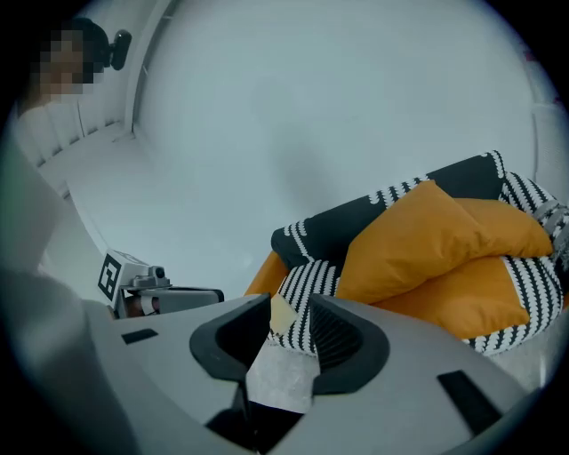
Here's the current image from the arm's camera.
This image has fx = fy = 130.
the surface at (250, 153) depth (from camera) (cm) ... 76.7
nearer to lens (the surface at (224, 117) / the surface at (190, 136)) ... surface at (224, 117)
camera depth of the surface at (239, 163) (cm) ... 84.3
nearer item, the surface at (210, 275) vs the surface at (370, 173) ... surface at (370, 173)
lens-to-surface at (174, 233) distance (cm) ... 117.1
the surface at (190, 136) ↔ the surface at (224, 117) distance (cm) ... 42.7
